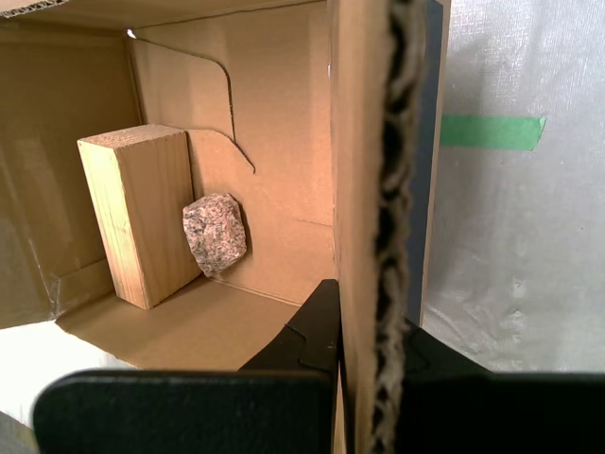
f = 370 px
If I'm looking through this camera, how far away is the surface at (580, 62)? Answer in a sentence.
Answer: From where the picture was taken, the surface at (580, 62) is about 195 millimeters away.
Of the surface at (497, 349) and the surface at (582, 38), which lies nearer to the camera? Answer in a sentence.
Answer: Of the surface at (582, 38) and the surface at (497, 349), the one nearer the lens is the surface at (582, 38).
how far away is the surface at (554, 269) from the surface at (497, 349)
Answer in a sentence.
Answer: Taking depth into account, the surface at (497, 349) and the surface at (554, 269) are 62 millimeters apart.
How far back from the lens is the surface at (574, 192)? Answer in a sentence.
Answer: The depth of the surface at (574, 192) is 204 millimeters.
